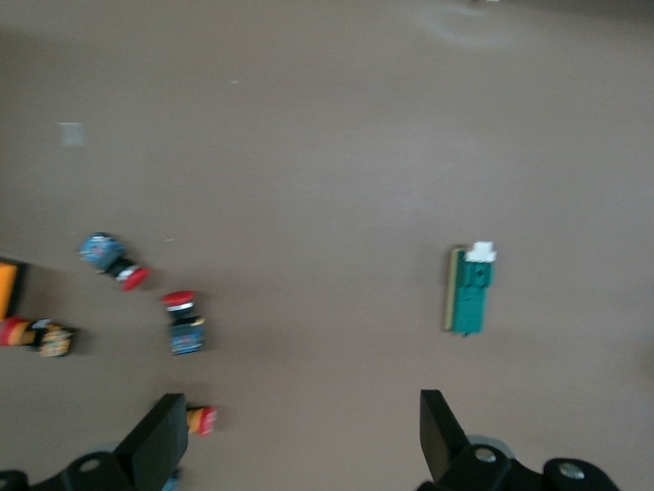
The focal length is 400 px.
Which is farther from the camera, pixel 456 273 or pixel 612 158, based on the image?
pixel 612 158

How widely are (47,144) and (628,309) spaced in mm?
878

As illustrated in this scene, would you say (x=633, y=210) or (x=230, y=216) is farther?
(x=633, y=210)

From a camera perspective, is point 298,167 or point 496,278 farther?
point 496,278

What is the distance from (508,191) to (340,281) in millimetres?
283

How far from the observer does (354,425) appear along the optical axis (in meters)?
0.582

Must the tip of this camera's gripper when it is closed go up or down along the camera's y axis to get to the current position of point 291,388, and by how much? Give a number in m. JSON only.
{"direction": "down", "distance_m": 0.135}

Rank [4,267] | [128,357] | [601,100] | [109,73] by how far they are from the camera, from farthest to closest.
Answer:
[601,100] → [128,357] → [109,73] → [4,267]

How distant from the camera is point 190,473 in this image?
1.816 feet

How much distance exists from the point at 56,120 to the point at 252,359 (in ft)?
1.305

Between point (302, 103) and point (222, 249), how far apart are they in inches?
8.81

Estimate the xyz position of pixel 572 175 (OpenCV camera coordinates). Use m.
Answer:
(0.369, -0.113, 0.598)

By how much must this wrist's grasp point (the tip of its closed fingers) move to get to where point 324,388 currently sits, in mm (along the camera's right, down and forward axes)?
(2, 137, 407)

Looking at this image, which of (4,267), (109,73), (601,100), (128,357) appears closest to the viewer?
(4,267)

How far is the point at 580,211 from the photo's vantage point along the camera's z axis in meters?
0.606

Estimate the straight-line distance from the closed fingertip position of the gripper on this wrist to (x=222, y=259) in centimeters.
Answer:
39.8

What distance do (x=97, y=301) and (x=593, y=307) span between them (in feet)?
2.398

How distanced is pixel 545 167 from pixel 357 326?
369 millimetres

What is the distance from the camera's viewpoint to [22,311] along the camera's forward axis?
1.653ft

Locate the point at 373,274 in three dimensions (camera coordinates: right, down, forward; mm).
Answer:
(62, 35, 567)

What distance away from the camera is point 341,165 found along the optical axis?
0.547m

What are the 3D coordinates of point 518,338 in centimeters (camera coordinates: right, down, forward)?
(29.1, 13.6, 60.9)

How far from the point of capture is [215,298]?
1.764 ft

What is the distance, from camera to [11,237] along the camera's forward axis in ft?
1.625

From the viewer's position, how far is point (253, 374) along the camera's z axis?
1.820ft

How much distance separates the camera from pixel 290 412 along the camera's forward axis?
56.7 centimetres

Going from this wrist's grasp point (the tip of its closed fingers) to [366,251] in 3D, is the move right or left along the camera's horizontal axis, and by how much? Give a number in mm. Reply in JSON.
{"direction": "right", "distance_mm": 61}
